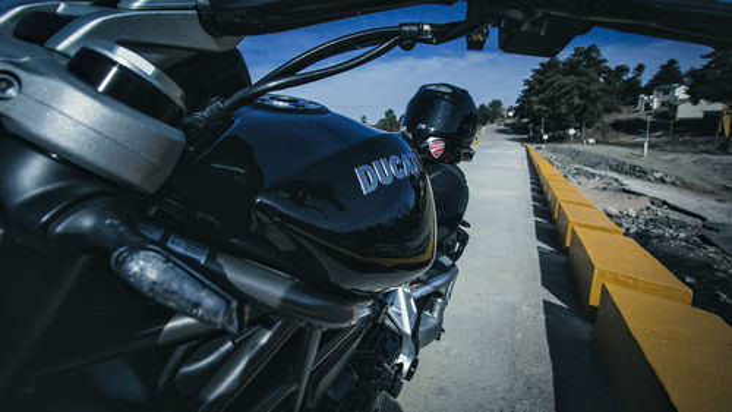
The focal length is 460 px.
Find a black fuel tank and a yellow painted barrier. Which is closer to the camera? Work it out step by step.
Black fuel tank: at (321, 195), depth ≈ 68.8 cm
Yellow painted barrier: at (618, 269), depth ≈ 163.9 cm
Compare the depths: 68.8 < 163.9
Answer: black fuel tank
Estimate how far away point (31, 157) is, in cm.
53.1
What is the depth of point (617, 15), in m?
0.593
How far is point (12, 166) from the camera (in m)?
0.529
